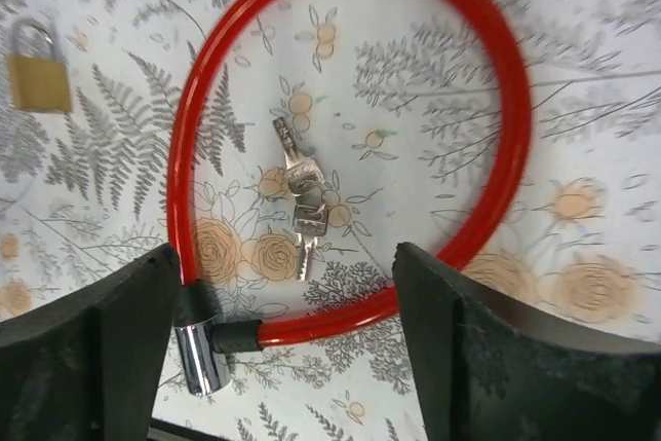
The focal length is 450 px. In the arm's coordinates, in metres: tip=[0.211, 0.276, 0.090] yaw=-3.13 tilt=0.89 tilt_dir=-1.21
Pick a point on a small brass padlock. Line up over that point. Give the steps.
Small brass padlock: at (38, 75)
Spot straight below the gripper: (351, 226)
Offset right in the image ≈ -0.189 m
Offset up in the image ≈ 0.088 m
Image right, in the arm's axes = (cos(yaw), sin(yaw)) = (cos(-3.13), sin(-3.13)) = (-1.000, -0.012)
Image up, in the arm's axes = (-sin(yaw), cos(yaw)) = (0.012, -1.000)
Move = offset right × image right + offset up × image up = -0.189 × (-1.000, -0.012) + 0.088 × (0.012, -1.000) = (0.190, -0.086) m
Goal = tip + move = (0.211, 0.276) + (0.190, -0.086) = (0.401, 0.190) m
Distance to move = √(0.190² + (-0.086)²) = 0.209 m
Already lined up (within 0.02 m)? 0.209 ≥ 0.02, so no
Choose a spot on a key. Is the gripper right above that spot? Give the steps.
Key: at (304, 174)
Spot straight below the gripper: (351, 226)
Offset right in the image ≈ -0.025 m
Offset up in the image ≈ 0.026 m
Image right, in the arm's axes = (cos(yaw), sin(yaw)) = (cos(-3.13), sin(-3.13)) = (-1.000, -0.012)
Image up, in the arm's axes = (-sin(yaw), cos(yaw)) = (0.012, -1.000)
Move = offset right × image right + offset up × image up = -0.025 × (-1.000, -0.012) + 0.026 × (0.012, -1.000) = (0.025, -0.026) m
Goal = tip + move = (0.211, 0.276) + (0.025, -0.026) = (0.236, 0.250) m
Distance to move = √(0.025² + (-0.026)²) = 0.036 m
Lined up (within 0.02 m)? 0.036 ≥ 0.02, so no
